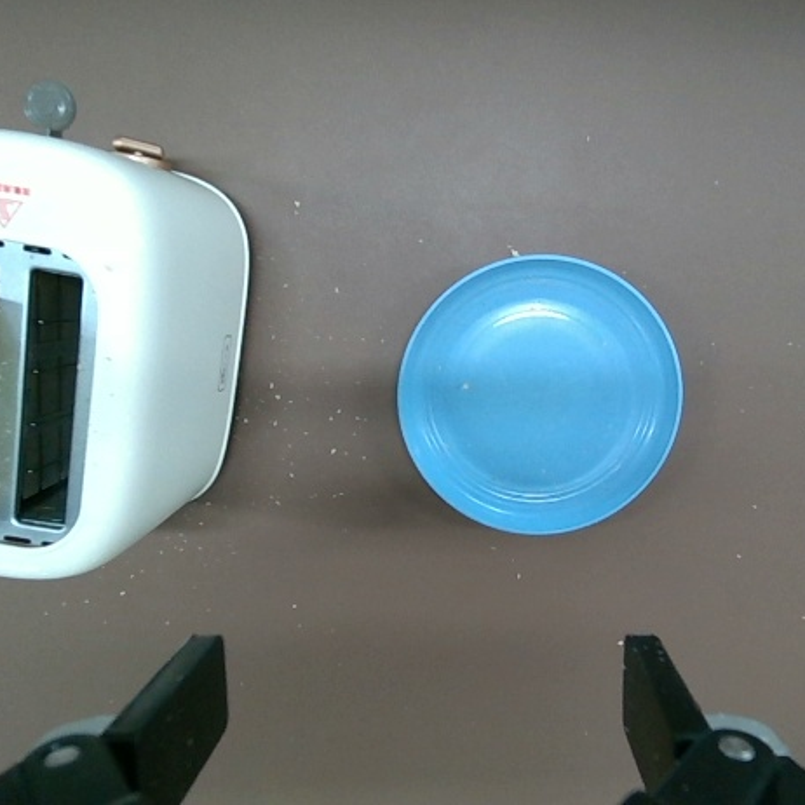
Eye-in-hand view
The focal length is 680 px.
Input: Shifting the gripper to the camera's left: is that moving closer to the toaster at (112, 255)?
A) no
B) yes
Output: B
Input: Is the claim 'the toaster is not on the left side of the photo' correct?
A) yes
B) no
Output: B
